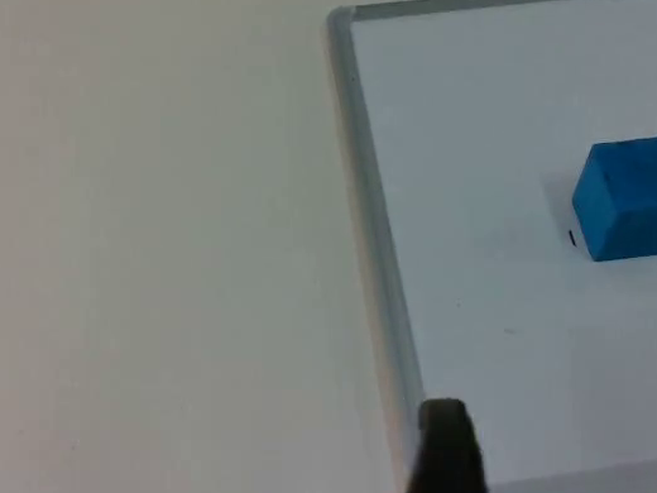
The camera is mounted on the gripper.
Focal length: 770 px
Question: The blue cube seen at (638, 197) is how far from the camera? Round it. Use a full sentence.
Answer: The distance from the camera to the blue cube seen at (638, 197) is 16 inches.

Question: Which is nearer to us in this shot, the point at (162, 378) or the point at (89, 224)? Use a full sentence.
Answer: In this photo, of the point at (162, 378) and the point at (89, 224), the one closer to the camera is the point at (162, 378).

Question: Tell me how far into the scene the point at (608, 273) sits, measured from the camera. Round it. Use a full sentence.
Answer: The camera is separated from the point at (608, 273) by 17 inches.

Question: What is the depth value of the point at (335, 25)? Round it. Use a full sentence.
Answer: The distance from the camera to the point at (335, 25) comes out to 23 inches.

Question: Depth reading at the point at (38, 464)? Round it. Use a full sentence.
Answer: The distance between the lens and the point at (38, 464) is 15 inches.

